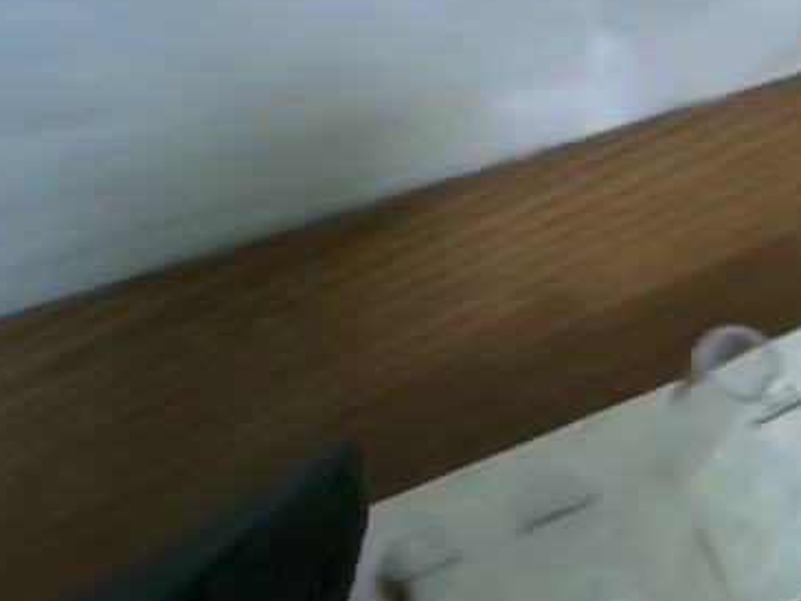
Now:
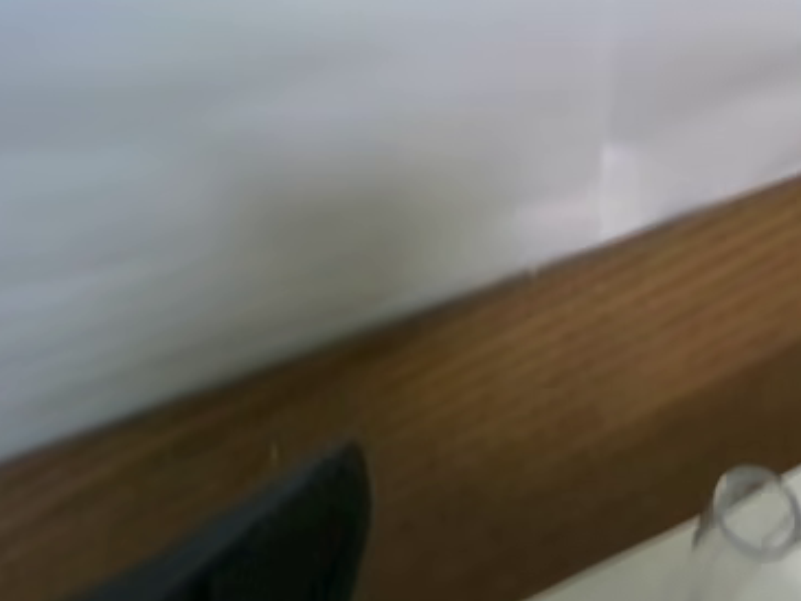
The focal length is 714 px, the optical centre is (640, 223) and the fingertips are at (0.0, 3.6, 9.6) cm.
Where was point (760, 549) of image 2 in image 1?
[743, 396]
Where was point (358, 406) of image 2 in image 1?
[348, 278]
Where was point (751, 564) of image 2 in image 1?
[731, 411]
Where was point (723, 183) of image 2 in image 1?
[713, 79]
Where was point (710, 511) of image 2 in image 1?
[691, 373]
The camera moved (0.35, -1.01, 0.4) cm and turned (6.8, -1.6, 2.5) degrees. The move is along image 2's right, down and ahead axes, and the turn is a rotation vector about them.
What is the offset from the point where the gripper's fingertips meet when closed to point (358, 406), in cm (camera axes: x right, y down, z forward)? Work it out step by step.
Match in image 1: (348, 278)
Lens distortion: small
Corrected for the turn = (348, 278) rotated by (-6.8, 1.6, -2.5) degrees = (371, 376)
Shift in y = 376 - 406 = -30 px
Pixels from centre = 376 - 223 = 153 px
Depth = (focal length * move down - pixels from centre * move ahead) / shift = (714 * (-1.01) - 153 * 0.4) / (-30) = (-721.14 - 61.2) / (-30) = -782.34 / (-30) = 26.1 cm
Right of the camera = (x - centre x) * depth / focal length = (358 - 640) * 26.1 / 714 = -10.3 cm
Down from the camera = (y - centre y) * depth / focal length = (406 - 223) * 26.1 / 714 = 6.7 cm
Offset = (right, down, depth) - fingertips = (-10.3, 6.7, 26.1) - (0.0, 3.6, 9.6) = (-10.3, 3.1, 16.5) cm
Between the fingers? no
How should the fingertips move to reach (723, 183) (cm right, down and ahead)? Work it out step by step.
Match in image 1: (713, 79)
Lens distortion: small
Corrected for the turn = (713, 79) rotated by (-6.8, 1.6, -2.5) degrees = (727, 162)
Shift in y = 162 - 183 = -21 px
Pixels from centre = 162 - 223 = -61 px
Depth = (focal length * move down - pixels from centre * move ahead) / shift = (714 * (-1.01) - (-61) * 0.4) / (-21) = (-721.14 - (-24.4)) / (-21) = -696.74 / (-21) = 33.2 cm
Right of the camera = (x - centre x) * depth / focal length = (723 - 640) * 33.2 / 714 = 3.9 cm
Down from the camera = (y - centre y) * depth / focal length = (183 - 223) * 33.2 / 714 = -1.9 cm
Offset = (right, down, depth) - fingertips = (3.9, -1.9, 33.2) - (0.0, 3.6, 9.6) = (3.9, -5.5, 23.6) cm
Between the fingers? no
